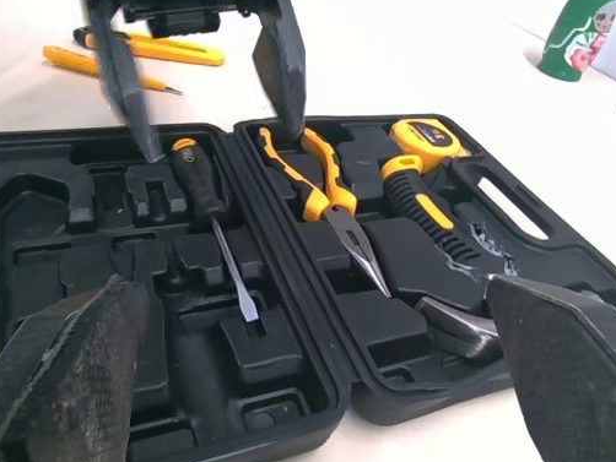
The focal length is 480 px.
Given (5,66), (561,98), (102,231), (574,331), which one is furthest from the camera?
(561,98)

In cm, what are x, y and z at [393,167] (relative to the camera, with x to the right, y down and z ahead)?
(5.8, -4.4, 33.3)

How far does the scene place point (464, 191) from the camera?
33.6cm

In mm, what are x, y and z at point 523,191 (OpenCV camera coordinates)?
(150, -27, 339)

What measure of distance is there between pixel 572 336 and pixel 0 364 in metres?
0.08

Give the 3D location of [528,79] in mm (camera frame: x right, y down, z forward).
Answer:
(274, -189, 608)

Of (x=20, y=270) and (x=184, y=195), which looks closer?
(x=20, y=270)

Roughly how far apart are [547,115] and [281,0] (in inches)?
16.11

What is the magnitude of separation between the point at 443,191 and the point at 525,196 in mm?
56

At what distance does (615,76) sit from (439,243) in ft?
1.86

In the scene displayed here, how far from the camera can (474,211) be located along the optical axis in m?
0.32

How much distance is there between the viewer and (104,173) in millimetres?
297

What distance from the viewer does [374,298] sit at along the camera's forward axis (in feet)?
0.79

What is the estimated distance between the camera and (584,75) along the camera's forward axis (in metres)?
0.66

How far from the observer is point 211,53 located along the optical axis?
47.9cm

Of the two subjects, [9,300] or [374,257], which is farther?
[374,257]

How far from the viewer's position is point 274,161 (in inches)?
12.40

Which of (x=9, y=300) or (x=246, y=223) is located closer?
(x=9, y=300)

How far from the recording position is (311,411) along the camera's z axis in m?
0.20

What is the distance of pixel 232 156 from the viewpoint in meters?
0.31

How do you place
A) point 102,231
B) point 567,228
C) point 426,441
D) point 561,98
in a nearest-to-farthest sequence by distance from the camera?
point 426,441, point 102,231, point 567,228, point 561,98

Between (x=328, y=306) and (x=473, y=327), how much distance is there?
74 millimetres

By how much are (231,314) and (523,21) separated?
31.69 inches
